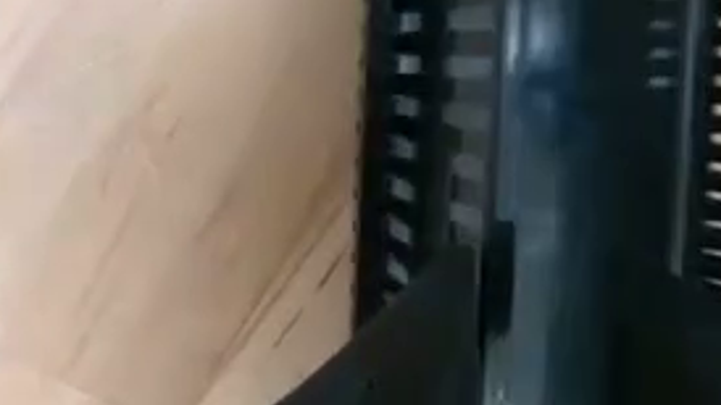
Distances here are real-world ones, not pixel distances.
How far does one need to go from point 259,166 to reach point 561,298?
72mm

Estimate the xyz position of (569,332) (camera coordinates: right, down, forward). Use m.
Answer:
(0.047, 0.029, 0.188)

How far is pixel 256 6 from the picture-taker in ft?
0.588

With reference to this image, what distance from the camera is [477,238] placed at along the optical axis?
111 mm

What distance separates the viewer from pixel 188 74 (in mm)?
178

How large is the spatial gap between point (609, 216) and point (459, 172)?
0.078 metres

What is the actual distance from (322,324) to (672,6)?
10.6 cm

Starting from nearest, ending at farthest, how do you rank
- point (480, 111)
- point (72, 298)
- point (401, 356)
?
point (401, 356), point (480, 111), point (72, 298)

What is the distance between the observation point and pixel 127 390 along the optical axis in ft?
0.610

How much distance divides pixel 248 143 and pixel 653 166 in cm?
8.9

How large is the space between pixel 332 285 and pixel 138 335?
4.1 cm

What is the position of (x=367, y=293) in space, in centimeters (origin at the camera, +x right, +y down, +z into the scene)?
(0.2, 1.6, 15.6)

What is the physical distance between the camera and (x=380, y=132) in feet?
0.480

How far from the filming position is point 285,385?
0.639ft

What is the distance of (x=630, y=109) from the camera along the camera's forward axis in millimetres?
183

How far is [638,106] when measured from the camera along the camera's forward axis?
0.183 meters

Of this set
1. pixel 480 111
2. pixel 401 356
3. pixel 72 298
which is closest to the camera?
pixel 401 356

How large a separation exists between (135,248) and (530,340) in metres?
0.085

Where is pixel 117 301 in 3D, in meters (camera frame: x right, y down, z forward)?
(-0.049, 0.020, 0.182)

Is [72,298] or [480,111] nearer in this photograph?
[480,111]

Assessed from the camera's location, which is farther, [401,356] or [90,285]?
[90,285]

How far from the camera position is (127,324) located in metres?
0.184
